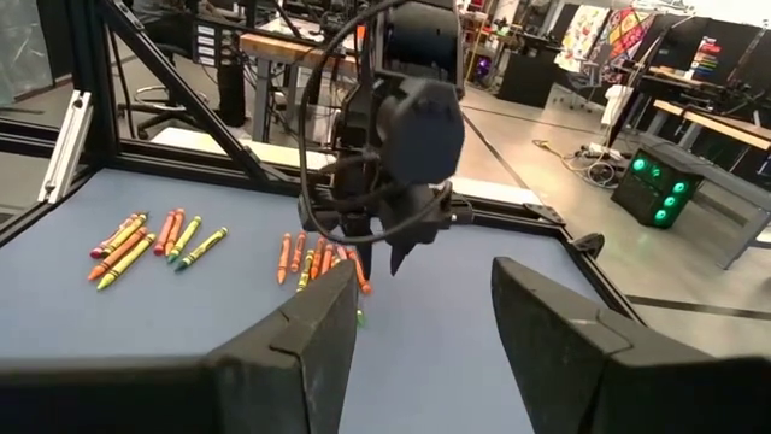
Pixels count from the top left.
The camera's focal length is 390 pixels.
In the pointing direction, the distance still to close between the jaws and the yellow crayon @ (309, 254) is 13.2 in.
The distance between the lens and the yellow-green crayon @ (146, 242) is 17.0 in.
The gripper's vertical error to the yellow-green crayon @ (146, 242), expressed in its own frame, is 5.0 in down.
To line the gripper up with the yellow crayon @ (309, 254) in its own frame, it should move 4.0 in to the left and 6.3 in down.
